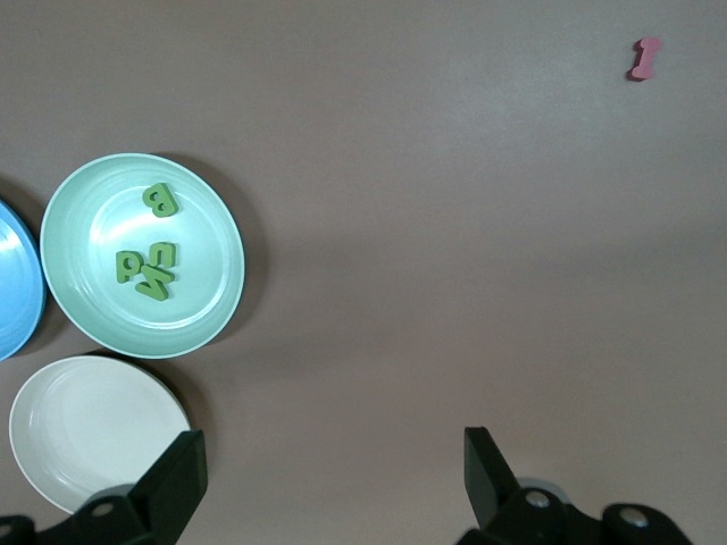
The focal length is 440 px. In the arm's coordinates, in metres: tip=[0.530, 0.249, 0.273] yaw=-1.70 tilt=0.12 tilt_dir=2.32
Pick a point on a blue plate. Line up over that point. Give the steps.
Blue plate: at (21, 275)
Going straight down, the gripper lands at: (373, 276)
Gap right in the picture ≈ -0.358 m
Gap up in the picture ≈ 0.004 m
Picture right, in the arm's axes = (cos(yaw), sin(yaw)) = (cos(-1.70), sin(-1.70)) = (-0.129, -0.992)
Picture up, in the arm's axes = (-sin(yaw), cos(yaw)) = (0.992, -0.129)
Move = gap right · picture right + gap up · picture up = -0.358 · (-0.129, -0.992) + 0.004 · (0.992, -0.129) = (0.050, 0.355) m
Goal = tip + move = (0.530, 0.249) + (0.050, 0.355) = (0.580, 0.604) m
Distance to move = √(0.050² + 0.355²) = 0.359 m
Lined up to begin with (within 0.02 m)? 0.359 ≥ 0.02, so no
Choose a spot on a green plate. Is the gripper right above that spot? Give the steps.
Green plate: at (142, 298)
Going straight down, the gripper lands at: (373, 276)
Gap right in the picture ≈ -0.233 m
Gap up in the picture ≈ -0.020 m
Picture right, in the arm's axes = (cos(yaw), sin(yaw)) = (cos(-1.70), sin(-1.70)) = (-0.129, -0.992)
Picture up, in the arm's axes = (-sin(yaw), cos(yaw)) = (0.992, -0.129)
Move = gap right · picture right + gap up · picture up = -0.233 · (-0.129, -0.992) + (-0.020) · (0.992, -0.129) = (0.010, 0.234) m
Goal = tip + move = (0.530, 0.249) + (0.010, 0.234) = (0.540, 0.483) m
Distance to move = √(0.010² + 0.234²) = 0.234 m
Lined up (within 0.02 m)? 0.234 ≥ 0.02, so no
